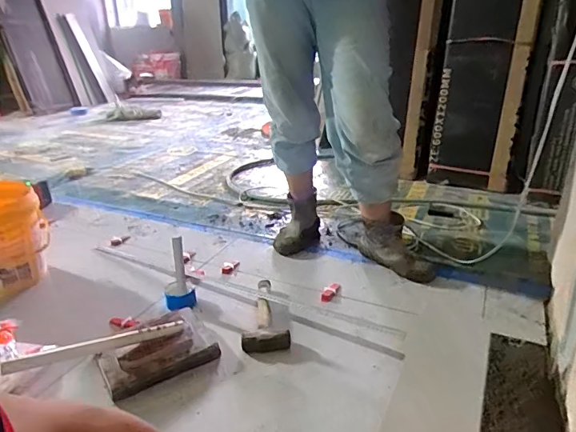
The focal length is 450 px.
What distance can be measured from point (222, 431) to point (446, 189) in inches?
54.86

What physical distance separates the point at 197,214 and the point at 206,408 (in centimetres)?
86.5

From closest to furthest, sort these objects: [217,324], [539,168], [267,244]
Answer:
1. [217,324]
2. [267,244]
3. [539,168]

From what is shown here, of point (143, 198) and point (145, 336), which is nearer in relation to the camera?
point (145, 336)

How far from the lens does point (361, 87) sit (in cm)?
108.9

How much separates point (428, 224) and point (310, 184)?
441mm

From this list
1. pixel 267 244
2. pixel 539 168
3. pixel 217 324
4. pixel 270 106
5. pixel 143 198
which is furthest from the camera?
pixel 143 198

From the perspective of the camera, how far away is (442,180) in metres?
1.86

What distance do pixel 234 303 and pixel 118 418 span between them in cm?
69.9

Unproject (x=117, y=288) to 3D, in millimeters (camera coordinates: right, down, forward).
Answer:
(-464, 197, 1217)

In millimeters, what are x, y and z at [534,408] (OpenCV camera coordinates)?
(444, 347, 808)

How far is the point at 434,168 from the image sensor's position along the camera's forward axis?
73.89 inches

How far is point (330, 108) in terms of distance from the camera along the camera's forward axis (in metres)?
1.17

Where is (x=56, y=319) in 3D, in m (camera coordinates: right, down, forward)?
(-0.594, 0.266, 1.148)

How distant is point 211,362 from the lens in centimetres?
91.9

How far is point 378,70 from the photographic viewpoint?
3.456ft

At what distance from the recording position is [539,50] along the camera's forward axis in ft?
5.49

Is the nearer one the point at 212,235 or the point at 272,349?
the point at 272,349

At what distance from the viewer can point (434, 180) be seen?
1883 millimetres

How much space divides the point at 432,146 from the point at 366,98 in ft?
2.81

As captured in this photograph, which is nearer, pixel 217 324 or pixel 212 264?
pixel 217 324

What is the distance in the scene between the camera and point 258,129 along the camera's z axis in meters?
2.75

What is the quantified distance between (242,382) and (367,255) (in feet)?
1.89
